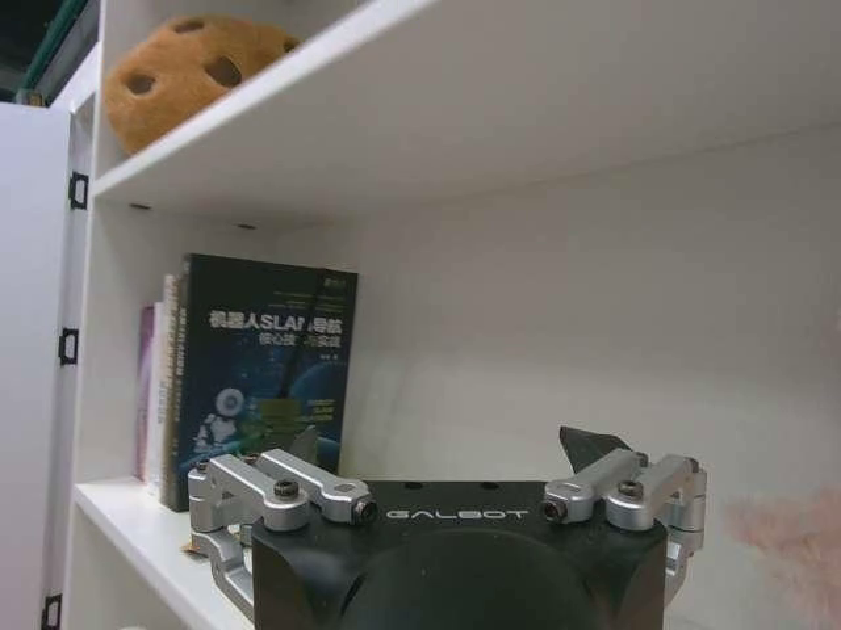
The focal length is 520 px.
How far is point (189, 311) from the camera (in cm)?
51.1
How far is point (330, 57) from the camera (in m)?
0.259
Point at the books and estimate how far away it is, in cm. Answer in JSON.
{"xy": [256, 373], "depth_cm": 55.4}
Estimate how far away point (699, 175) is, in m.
0.350
